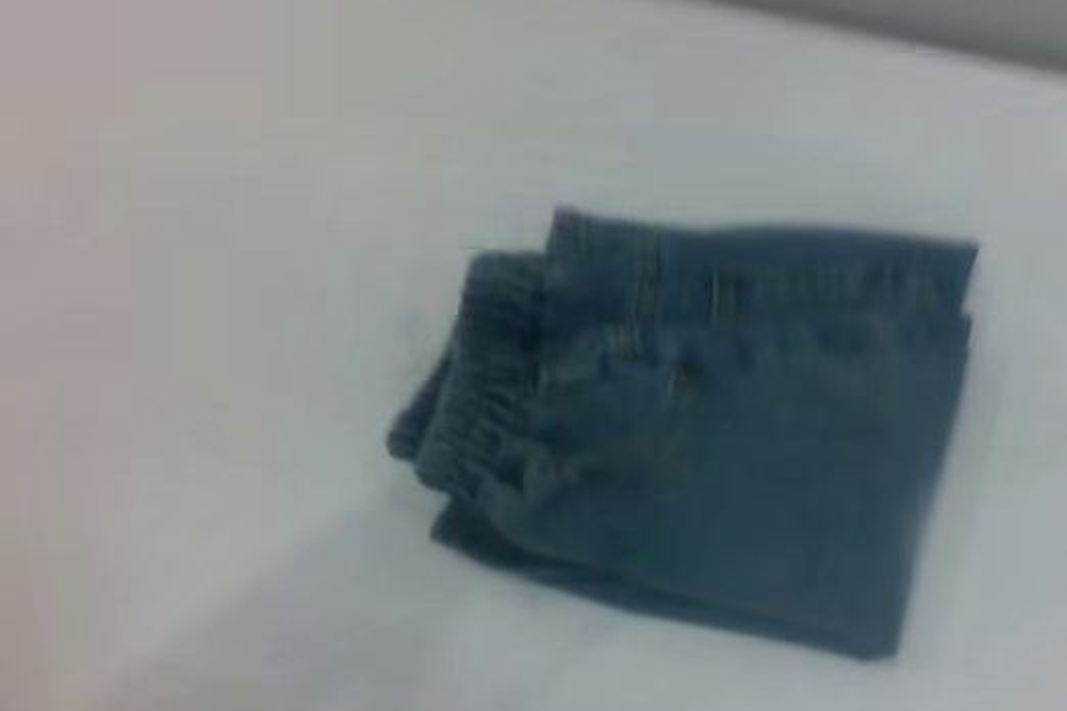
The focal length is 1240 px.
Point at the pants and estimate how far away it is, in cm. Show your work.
Position in the image: (757, 458)
Opposite edges: (446, 347), (945, 457)
Size in the image = √((945 - 446)² + (457 - 347)²) = 511 px
Real size ≈ 26.8 cm
Distance from the camera = focal length × real size / size in the image = 1240 × 26.8 / 511 = 65.0 cm
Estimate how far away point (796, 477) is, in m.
0.615
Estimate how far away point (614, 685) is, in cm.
62.5
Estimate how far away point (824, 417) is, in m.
0.629
